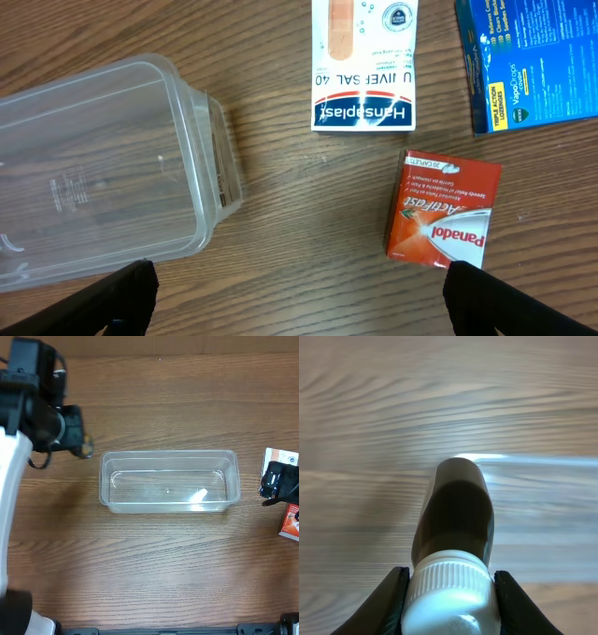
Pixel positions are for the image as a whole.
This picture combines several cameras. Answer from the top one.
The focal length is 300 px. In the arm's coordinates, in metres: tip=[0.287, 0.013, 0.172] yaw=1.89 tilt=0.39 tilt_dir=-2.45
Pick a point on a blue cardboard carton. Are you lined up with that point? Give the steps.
Blue cardboard carton: pixel (528, 61)
Where the gripper would land: (326, 192)
Offset right in the image: about 0.145 m
Offset up in the image: about 0.104 m
Image right, in the arm's axes = (cos(yaw), sin(yaw)) = (cos(1.89), sin(1.89)) = (-0.314, 0.949)
Image up, in the arm's axes = (-sin(yaw), cos(yaw)) = (-0.949, -0.314)
Move = offset right * image right + offset up * image up = 0.145 * (-0.314, 0.949) + 0.104 * (-0.949, -0.314) = (-0.144, 0.105) m
Target = tip + move = (0.287, 0.013) + (-0.144, 0.105) = (0.143, 0.118) m
Length of the move = sqrt((-0.144)^2 + 0.105^2) = 0.178 m
Lined up (within 0.02 m)? 0.178 >= 0.02, so no
